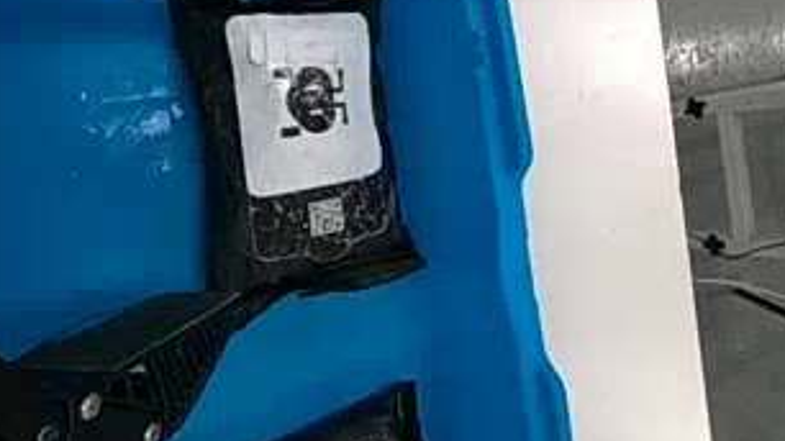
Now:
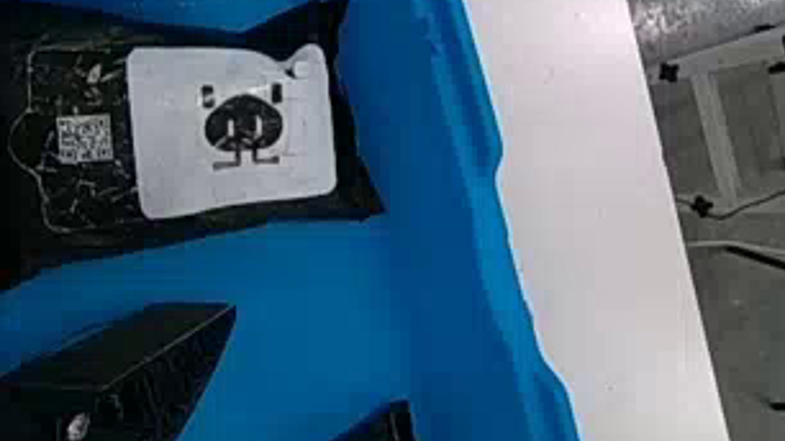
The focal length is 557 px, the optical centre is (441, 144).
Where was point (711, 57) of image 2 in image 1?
[739, 98]
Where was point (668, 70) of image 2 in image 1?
[694, 105]
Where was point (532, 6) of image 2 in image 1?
[571, 29]
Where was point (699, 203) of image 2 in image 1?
[711, 241]
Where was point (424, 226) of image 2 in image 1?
[451, 220]
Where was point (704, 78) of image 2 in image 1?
[729, 118]
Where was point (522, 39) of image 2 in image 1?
[558, 59]
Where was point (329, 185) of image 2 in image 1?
[374, 165]
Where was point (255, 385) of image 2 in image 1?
[279, 348]
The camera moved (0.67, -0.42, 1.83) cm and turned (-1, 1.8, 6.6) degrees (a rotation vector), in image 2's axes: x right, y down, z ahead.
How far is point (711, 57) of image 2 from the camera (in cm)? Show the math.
In image 1: (739, 98)
Lens distortion: small
With the camera's turn undone = (739, 98) rotated by (1, -1.8, -6.6) degrees = (710, 57)
Parallax in x = 710 − 711 = -1 px, too small to triangulate
Depth ≈ 101.1 cm
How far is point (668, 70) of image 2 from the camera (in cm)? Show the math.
In image 1: (694, 105)
Lens distortion: small
With the camera's turn undone = (694, 105) rotated by (1, -1.8, -6.6) degrees = (667, 68)
Parallax in y = 68 − 70 = -2 px, too small to triangulate
Depth ≈ 106.1 cm
